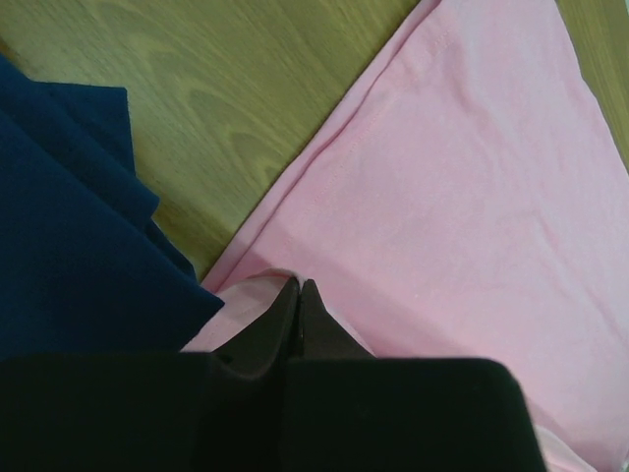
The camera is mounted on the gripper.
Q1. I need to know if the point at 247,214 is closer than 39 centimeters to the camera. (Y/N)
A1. Y

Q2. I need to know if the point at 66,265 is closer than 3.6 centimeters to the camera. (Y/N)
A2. N

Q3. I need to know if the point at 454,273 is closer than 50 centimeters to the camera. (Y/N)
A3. Y

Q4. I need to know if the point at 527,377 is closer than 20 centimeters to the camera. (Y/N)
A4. N

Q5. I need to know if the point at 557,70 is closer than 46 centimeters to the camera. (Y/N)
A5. Y

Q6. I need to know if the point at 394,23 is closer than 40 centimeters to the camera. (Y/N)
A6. Y

